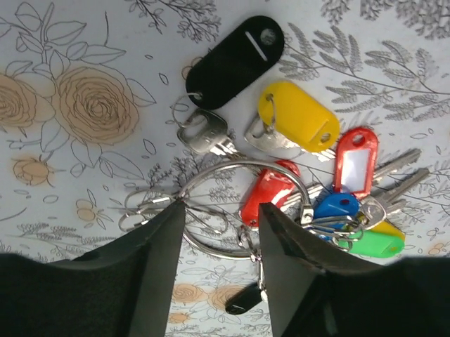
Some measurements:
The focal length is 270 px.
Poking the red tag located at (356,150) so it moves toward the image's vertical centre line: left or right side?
Right.
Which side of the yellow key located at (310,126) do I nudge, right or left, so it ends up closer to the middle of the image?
Right.
